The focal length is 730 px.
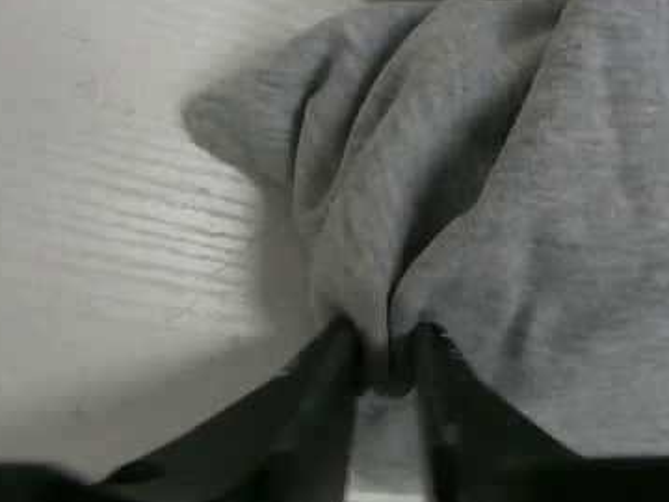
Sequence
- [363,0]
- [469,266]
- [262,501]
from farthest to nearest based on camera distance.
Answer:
[363,0] → [469,266] → [262,501]

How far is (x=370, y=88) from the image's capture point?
151mm

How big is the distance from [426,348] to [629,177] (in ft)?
0.196

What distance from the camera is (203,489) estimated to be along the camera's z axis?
0.219 ft

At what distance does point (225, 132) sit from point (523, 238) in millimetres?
64

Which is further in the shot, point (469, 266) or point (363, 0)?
point (363, 0)

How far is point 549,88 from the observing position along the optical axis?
0.141 m

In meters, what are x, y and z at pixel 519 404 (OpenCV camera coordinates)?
(0.040, 0.033, 0.152)

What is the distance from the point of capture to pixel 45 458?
13.6 centimetres

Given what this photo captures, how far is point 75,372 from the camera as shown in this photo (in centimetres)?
13.9

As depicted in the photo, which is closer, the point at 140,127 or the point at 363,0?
the point at 140,127

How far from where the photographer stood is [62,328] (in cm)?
13.9

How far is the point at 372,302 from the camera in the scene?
13.7 centimetres

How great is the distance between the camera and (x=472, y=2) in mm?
155

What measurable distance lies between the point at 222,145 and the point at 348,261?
3.7 centimetres

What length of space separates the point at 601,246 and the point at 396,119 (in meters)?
0.049

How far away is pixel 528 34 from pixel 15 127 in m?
0.104

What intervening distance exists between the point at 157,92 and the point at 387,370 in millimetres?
72

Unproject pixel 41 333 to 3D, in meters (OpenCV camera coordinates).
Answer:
(-0.053, 0.015, 0.137)

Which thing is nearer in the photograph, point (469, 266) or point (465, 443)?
point (465, 443)

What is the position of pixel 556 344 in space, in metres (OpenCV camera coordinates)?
(0.047, 0.020, 0.148)

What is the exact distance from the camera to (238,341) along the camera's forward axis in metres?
0.152

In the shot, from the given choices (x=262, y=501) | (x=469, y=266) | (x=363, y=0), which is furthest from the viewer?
(x=363, y=0)
